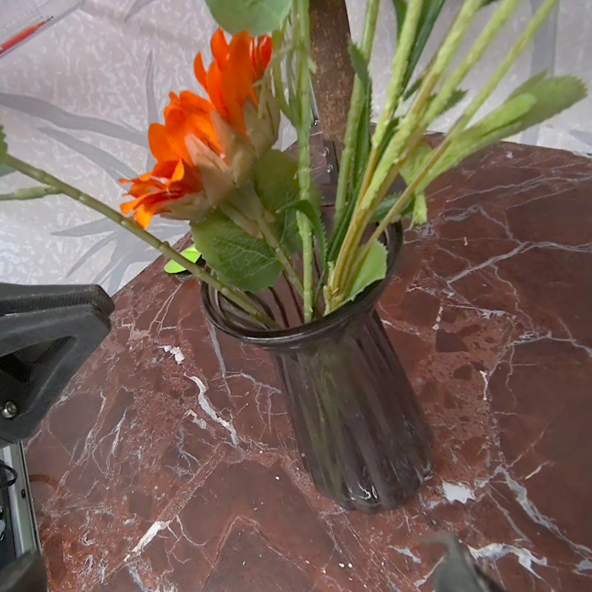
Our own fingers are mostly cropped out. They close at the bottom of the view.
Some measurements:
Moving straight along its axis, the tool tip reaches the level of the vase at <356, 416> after 12.0 centimetres.
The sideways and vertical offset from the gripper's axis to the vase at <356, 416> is 6.6 centimetres right and 4.5 centimetres down.
